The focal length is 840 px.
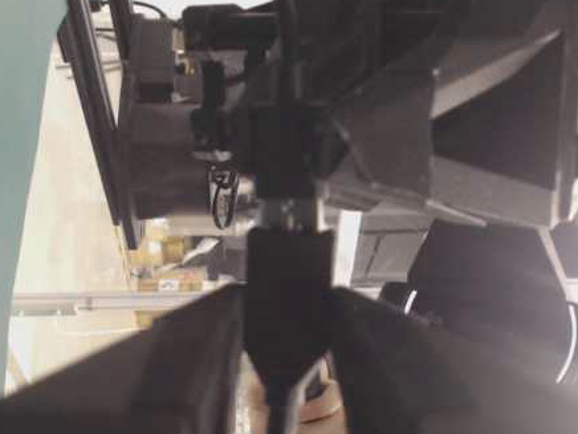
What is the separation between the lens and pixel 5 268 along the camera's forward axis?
16.93 inches

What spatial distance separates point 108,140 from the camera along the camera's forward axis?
28.62 inches

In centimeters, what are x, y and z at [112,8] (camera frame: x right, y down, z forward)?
(-17.4, -20.5, 83.1)

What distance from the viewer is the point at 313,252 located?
154mm

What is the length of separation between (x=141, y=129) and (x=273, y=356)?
612 mm

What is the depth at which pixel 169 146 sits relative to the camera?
74.6cm

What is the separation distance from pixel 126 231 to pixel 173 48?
0.19 metres

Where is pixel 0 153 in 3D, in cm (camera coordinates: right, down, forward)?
(-14.5, -3.2, 41.9)

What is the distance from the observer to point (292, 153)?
15.6 cm

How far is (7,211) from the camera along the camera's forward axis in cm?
43.2

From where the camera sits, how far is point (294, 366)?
6.08 inches

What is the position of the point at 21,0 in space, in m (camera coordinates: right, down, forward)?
(-0.145, -0.118, 0.457)

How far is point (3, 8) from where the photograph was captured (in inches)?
16.67

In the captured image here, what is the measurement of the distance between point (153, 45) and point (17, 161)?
1.284ft

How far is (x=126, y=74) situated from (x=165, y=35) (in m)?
0.08

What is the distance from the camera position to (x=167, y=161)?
747 mm
